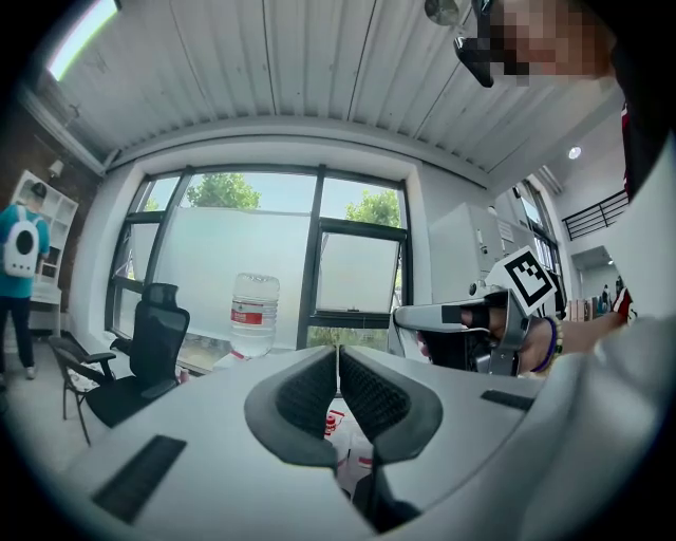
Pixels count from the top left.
> depth of the surface at x=437, y=297
Use centimeters. Leave out the unit.
113
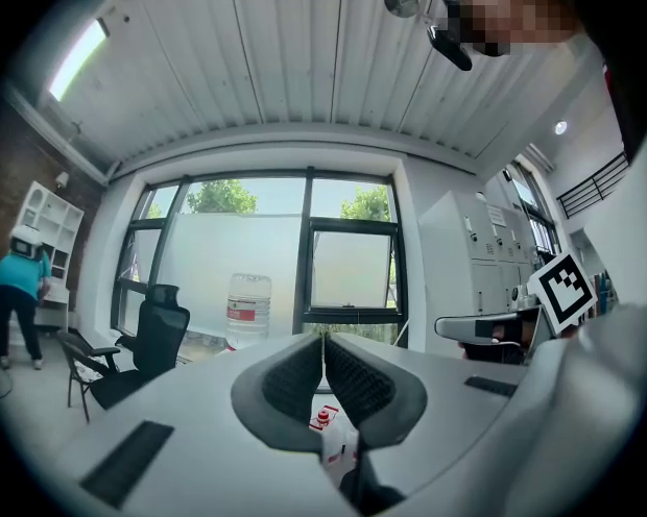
> depth of the surface at x=346, y=229
Use centimeters. Leave out the unit.
162
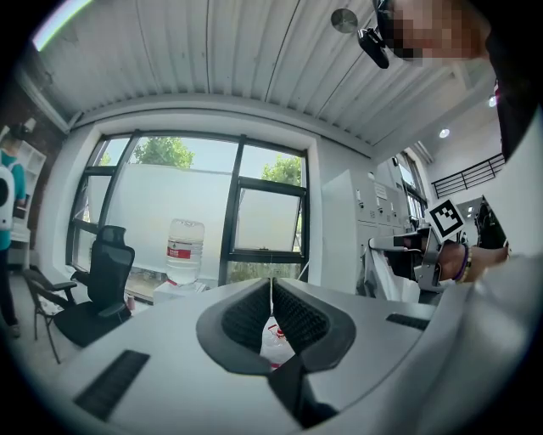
> depth of the surface at x=333, y=162
Use centimeters. Leave out the unit.
167
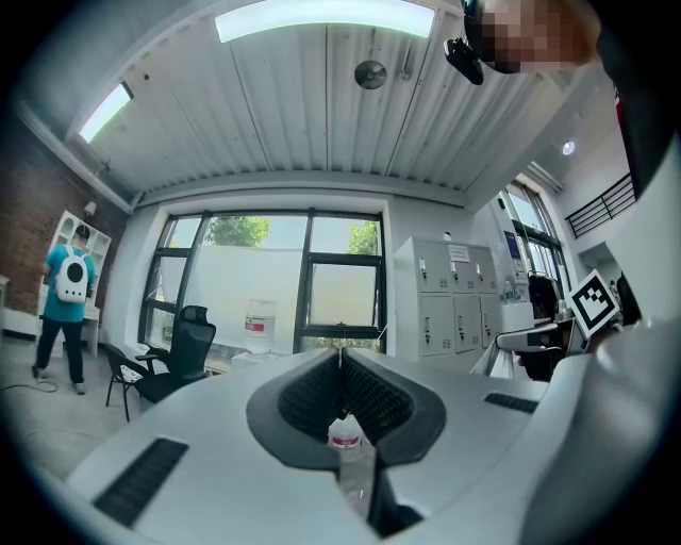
> depth of the surface at x=387, y=182
Use centimeters. Leave out the unit.
197
